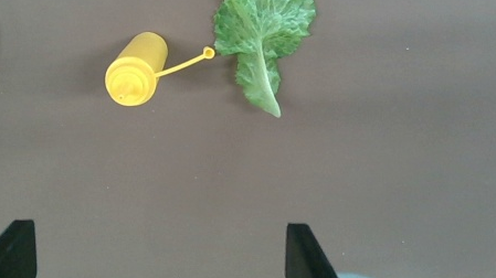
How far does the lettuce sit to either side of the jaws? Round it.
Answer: Right 10 cm.
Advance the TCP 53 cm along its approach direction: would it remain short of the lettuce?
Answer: No.
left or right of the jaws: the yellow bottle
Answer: Left.
